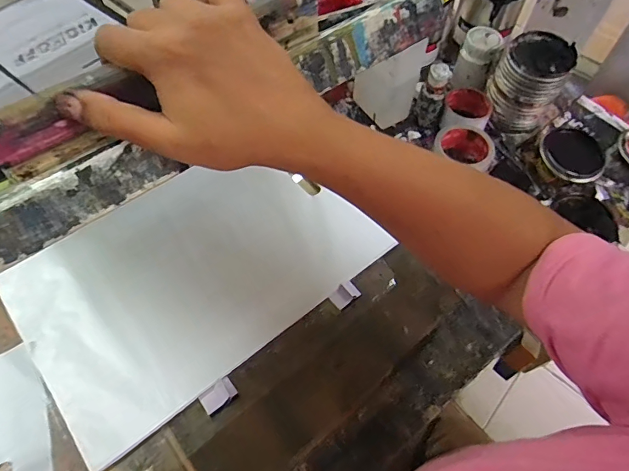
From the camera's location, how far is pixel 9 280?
0.62m

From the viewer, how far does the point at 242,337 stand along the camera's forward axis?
0.60 metres

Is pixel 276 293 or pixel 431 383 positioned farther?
pixel 276 293

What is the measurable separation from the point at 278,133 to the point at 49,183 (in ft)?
0.45

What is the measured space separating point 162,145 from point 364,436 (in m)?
0.42

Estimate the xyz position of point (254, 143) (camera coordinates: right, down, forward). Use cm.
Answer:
(-3.7, -5.8, 27.3)

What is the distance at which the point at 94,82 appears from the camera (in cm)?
26.5

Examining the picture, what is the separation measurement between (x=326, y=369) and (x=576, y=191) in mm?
492

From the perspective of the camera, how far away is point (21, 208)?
0.25m

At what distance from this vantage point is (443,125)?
0.72 m

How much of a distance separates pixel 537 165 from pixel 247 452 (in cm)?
60.8

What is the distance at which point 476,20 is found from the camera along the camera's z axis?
75.6 cm

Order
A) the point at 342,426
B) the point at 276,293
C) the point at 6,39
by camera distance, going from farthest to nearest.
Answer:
the point at 6,39, the point at 276,293, the point at 342,426

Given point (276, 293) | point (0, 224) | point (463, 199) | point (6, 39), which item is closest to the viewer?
point (0, 224)

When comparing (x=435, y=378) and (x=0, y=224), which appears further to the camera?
(x=435, y=378)

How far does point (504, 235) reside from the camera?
0.32 metres

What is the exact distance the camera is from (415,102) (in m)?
0.73

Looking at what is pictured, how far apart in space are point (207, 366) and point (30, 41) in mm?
1518

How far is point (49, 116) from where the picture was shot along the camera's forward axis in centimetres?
25.6

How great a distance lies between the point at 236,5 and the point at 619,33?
6.864ft

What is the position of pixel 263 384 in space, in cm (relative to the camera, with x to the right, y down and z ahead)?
(-6.5, 19.2, 55.6)

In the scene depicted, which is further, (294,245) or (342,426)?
(294,245)

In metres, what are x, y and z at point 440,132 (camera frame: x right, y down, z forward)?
(0.209, -0.171, 0.709)
